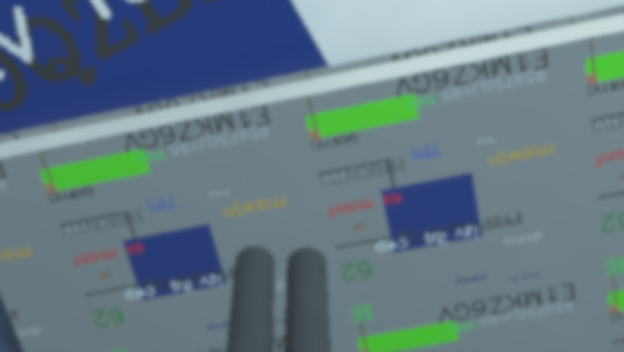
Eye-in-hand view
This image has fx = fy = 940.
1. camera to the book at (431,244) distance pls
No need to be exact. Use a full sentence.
The distance from the camera to the book at (431,244) is 234 mm.
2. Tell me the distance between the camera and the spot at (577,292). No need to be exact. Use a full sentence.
By my estimate, the spot at (577,292) is 241 mm from the camera.
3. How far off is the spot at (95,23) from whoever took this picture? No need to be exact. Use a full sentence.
In camera coordinates, the spot at (95,23) has a depth of 221 mm.
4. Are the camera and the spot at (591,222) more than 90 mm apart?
Yes
